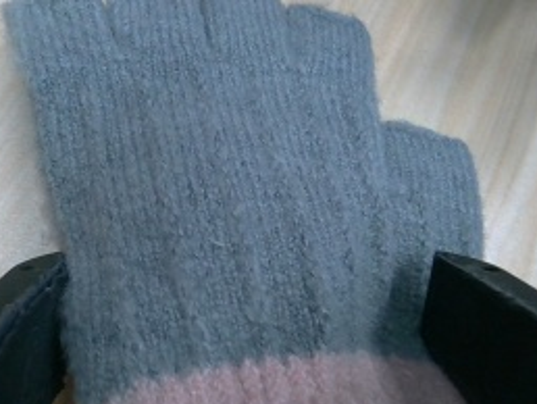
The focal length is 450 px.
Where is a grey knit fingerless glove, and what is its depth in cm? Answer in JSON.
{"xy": [238, 209], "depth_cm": 8.9}
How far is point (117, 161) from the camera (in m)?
0.091
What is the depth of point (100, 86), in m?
0.096
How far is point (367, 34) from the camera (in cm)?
11.9
